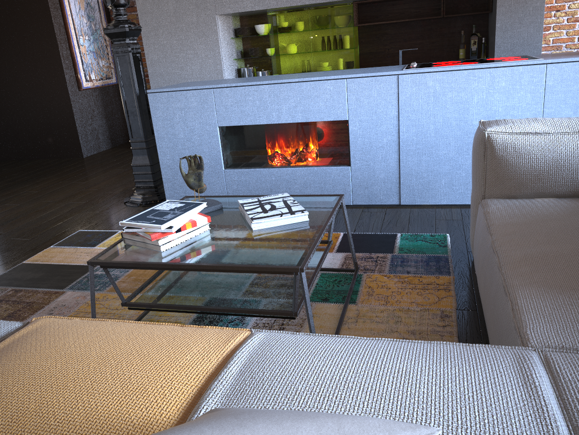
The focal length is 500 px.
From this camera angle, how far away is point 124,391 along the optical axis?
101cm

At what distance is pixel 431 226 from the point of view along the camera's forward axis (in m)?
2.86

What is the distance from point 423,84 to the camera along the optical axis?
2941mm

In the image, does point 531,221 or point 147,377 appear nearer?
point 147,377

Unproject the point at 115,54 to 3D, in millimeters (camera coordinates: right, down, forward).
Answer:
(-1240, -1179, 3564)

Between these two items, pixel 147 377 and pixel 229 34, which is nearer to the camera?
pixel 147 377

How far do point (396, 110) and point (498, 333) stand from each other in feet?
6.29

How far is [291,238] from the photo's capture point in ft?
5.74

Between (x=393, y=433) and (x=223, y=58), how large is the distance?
5.43 metres

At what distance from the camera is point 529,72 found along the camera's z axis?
2.78m

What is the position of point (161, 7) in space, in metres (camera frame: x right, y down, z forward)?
(-1.41, -2.35, 5.53)

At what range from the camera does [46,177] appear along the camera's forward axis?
5.09 metres

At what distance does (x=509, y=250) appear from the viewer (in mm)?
1584

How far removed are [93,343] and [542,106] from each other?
2.65 m

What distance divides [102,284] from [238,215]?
91 cm

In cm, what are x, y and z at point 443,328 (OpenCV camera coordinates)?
(57, 40, 185)

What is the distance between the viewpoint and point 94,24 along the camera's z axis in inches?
239

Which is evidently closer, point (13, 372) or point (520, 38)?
point (13, 372)

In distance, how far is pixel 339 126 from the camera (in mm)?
3169

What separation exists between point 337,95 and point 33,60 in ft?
14.0

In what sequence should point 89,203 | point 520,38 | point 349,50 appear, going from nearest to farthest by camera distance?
point 89,203
point 520,38
point 349,50

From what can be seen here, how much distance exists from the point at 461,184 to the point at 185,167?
1.85 metres

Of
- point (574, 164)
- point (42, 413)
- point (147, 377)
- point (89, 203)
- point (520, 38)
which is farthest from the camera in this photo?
point (520, 38)
